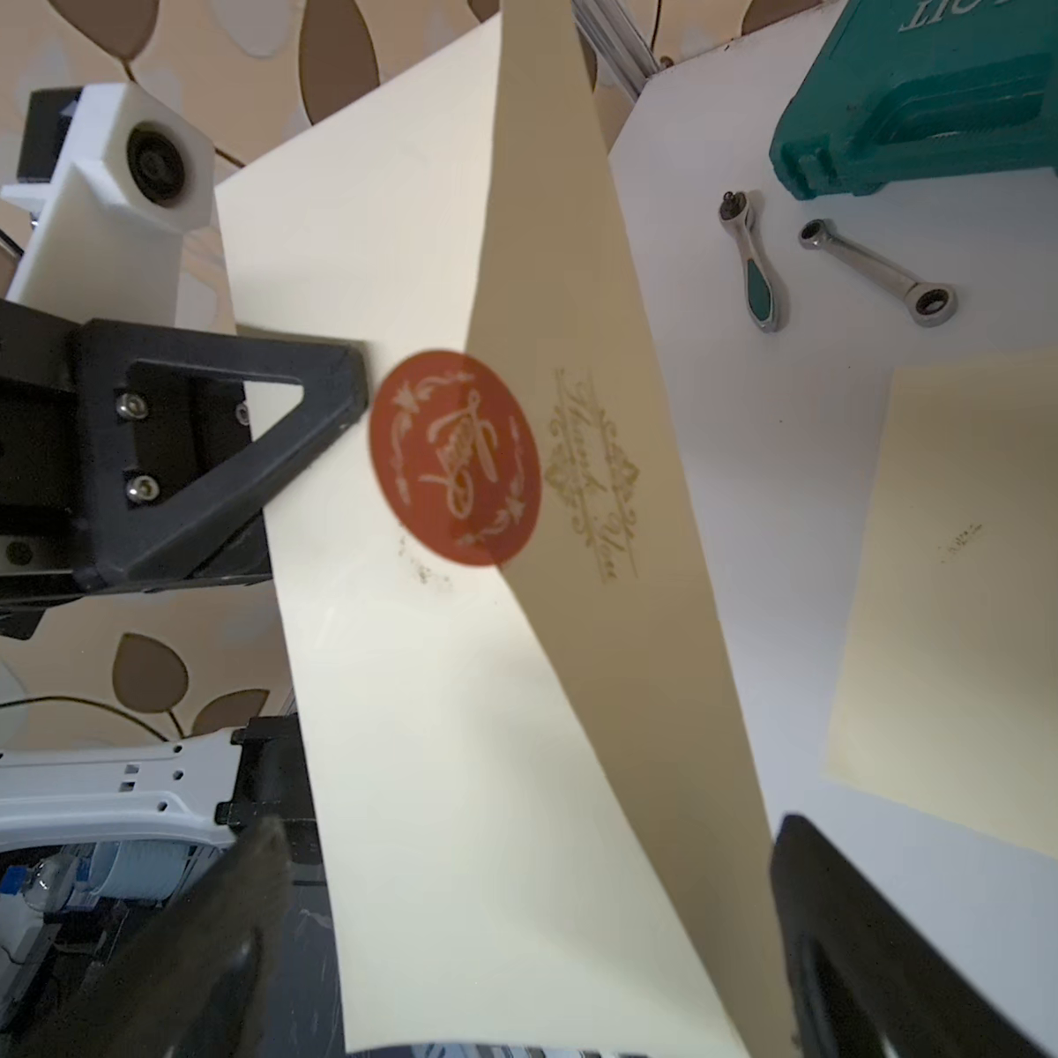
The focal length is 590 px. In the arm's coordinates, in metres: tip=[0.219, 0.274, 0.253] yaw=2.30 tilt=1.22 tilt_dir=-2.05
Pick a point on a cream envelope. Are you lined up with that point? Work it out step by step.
Cream envelope: pixel (951, 736)
Spot straight below the gripper: (951, 925)
Offset right in the picture ≈ 0.024 m
Offset up in the picture ≈ 0.064 m
Picture right, in the arm's axes = (cos(yaw), sin(yaw)) = (cos(2.30), sin(2.30)) = (-0.666, 0.746)
Picture up, in the arm's axes = (-sin(yaw), cos(yaw)) = (-0.746, -0.666)
Move = offset right × picture right + offset up × picture up = 0.024 × (-0.666, 0.746) + 0.064 × (-0.746, -0.666) = (-0.064, -0.025) m
New position = tip + move = (0.219, 0.274) + (-0.064, -0.025) = (0.155, 0.249) m
Distance to move = √((-0.064)² + (-0.025)²) = 0.069 m
Lined up (within 0.02 m)? 0.069 ≥ 0.02, so no
